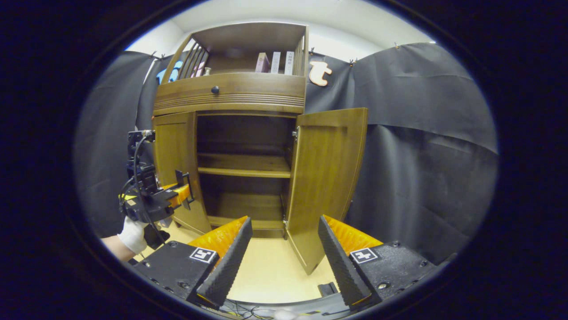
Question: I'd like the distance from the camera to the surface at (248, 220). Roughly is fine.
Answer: around 132 millimetres

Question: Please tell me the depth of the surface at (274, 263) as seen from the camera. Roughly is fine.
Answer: around 356 millimetres

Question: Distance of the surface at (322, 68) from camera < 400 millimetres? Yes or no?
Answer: no

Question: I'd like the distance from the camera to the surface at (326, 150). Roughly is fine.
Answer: around 223 millimetres

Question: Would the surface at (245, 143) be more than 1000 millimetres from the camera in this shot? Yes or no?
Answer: no

